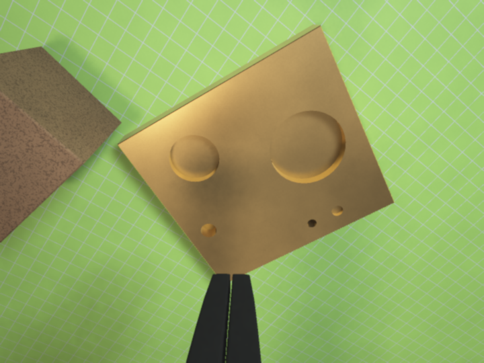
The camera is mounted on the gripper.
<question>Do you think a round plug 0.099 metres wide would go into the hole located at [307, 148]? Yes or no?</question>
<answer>no</answer>
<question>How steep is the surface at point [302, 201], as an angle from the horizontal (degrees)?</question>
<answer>0°</answer>
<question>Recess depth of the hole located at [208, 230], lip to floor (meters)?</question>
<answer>0.010 metres</answer>
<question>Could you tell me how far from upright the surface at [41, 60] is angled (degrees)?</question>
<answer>0°</answer>
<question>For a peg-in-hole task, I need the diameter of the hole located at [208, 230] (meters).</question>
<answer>0.012 metres</answer>
